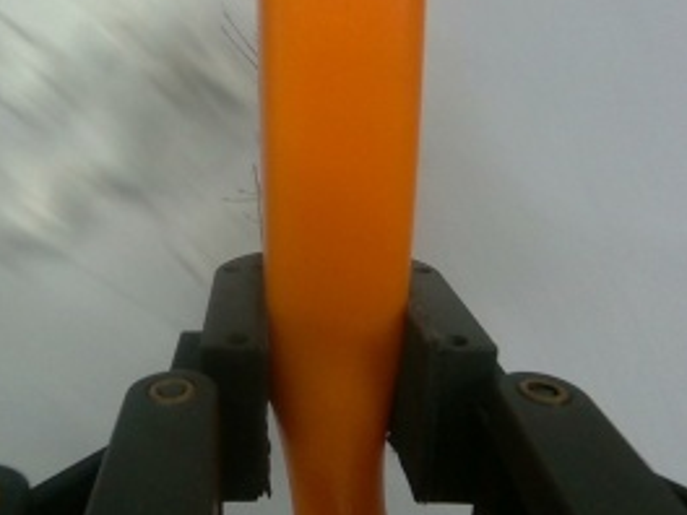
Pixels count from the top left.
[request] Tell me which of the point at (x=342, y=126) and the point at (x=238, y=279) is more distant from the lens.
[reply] the point at (x=238, y=279)
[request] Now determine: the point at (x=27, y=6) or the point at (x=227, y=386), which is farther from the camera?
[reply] the point at (x=27, y=6)
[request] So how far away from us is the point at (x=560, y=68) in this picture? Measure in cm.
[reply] 19.7 cm
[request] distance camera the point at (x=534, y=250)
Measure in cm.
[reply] 18.8 cm
